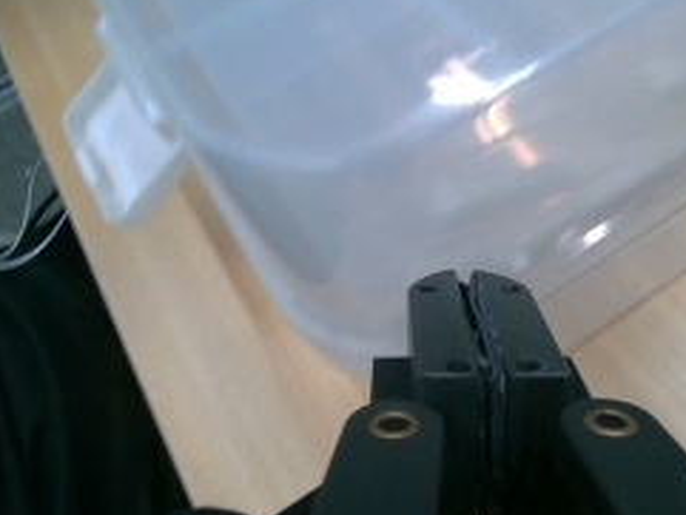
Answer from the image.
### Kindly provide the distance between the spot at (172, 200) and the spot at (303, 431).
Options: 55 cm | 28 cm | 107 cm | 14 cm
14 cm

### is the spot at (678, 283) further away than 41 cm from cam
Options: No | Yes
No

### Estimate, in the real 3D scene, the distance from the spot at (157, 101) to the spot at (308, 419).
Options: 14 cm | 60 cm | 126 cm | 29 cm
14 cm

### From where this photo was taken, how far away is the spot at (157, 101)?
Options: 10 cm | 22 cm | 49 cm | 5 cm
22 cm

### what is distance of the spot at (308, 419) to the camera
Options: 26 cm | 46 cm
26 cm

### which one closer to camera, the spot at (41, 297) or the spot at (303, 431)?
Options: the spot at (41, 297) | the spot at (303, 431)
the spot at (303, 431)

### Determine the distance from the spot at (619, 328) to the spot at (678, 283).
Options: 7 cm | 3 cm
3 cm

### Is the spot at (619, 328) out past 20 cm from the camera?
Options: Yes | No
Yes

